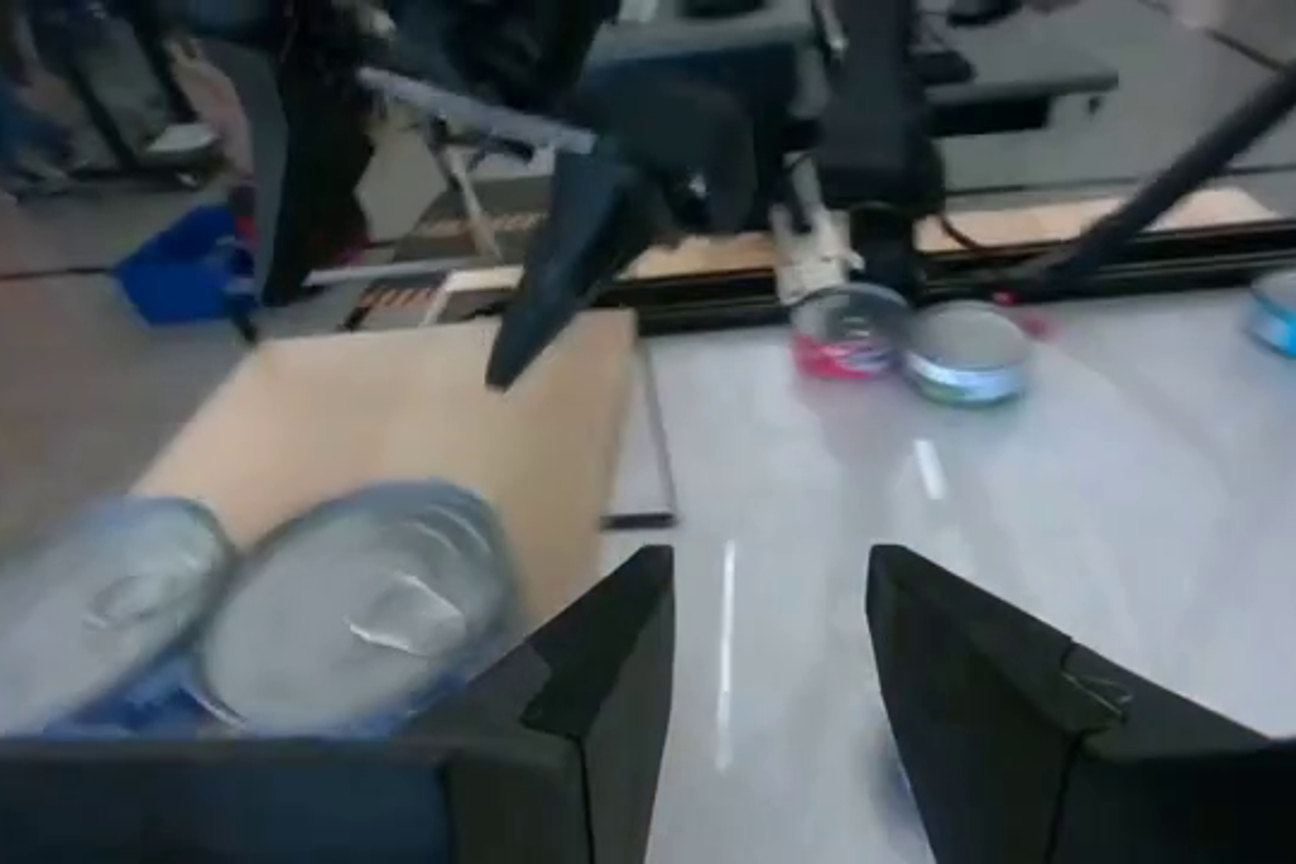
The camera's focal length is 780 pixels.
In this picture, how far from the camera is the silver tin located at (x=970, y=346) in metres? A rough figure will do.
=> 0.53 metres
Work out how far the blue-sided tin located at (x=356, y=632) is from the camera's viewpoint. I need it in metres. A rough figure will do.
=> 0.21 metres
What would you say the width of the red-sided tin located at (x=853, y=315) is in metres? A rough figure will do.
=> 0.08 metres
